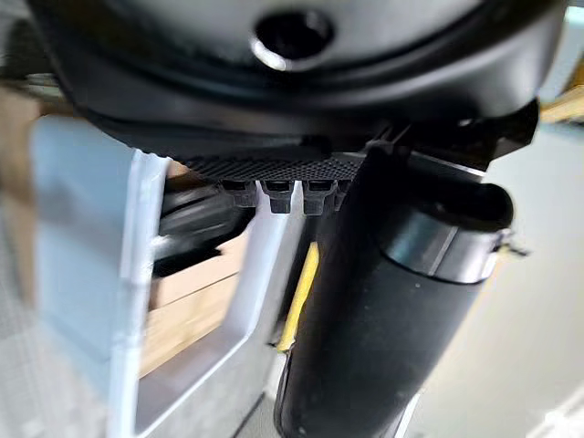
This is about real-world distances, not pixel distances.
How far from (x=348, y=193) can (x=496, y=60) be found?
3.8 cm

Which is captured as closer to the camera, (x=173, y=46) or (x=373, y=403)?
(x=173, y=46)

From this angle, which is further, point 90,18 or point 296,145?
point 296,145

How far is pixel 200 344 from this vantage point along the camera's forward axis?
0.688 m

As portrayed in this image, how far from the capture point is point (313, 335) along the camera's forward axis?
0.079m

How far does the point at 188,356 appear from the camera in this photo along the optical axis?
65.0cm

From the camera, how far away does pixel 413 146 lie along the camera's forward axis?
0.185 ft

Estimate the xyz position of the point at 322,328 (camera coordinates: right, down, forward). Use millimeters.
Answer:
(6, 26, 76)

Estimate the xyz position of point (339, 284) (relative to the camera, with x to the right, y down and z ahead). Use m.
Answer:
(0.009, 0.012, 0.069)

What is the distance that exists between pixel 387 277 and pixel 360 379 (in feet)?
0.114

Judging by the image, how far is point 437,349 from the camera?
6.9cm

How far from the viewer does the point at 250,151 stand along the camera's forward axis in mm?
64

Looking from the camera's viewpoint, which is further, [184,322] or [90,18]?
[184,322]

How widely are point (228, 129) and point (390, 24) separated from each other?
0.034 metres

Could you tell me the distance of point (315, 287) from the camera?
80 mm

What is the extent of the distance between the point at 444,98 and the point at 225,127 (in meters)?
0.041

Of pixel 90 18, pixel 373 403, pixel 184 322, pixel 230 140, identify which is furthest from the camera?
pixel 184 322

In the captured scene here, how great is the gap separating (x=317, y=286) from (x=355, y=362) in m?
0.023

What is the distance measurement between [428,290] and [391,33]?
0.049 m

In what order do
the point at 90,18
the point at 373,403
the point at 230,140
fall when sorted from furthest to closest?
1. the point at 373,403
2. the point at 230,140
3. the point at 90,18

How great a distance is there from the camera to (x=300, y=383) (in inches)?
3.54

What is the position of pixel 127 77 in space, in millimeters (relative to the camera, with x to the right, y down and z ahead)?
(-30, -27, 46)

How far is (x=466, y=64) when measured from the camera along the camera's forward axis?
40 millimetres
